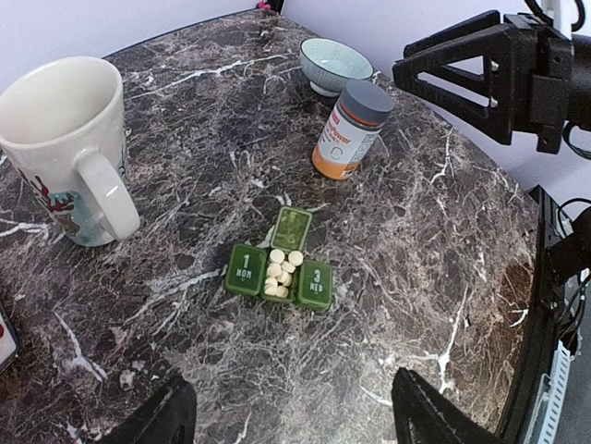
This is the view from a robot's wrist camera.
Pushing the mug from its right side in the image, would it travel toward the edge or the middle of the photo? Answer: The edge.
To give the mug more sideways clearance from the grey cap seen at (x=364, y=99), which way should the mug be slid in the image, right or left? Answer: Left.
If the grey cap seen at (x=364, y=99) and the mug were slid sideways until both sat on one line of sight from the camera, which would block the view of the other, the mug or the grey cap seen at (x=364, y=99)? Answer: The mug.
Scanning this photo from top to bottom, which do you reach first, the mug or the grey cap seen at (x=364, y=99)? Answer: The grey cap.
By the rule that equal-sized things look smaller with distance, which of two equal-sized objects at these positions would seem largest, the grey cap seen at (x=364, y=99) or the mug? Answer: The mug.
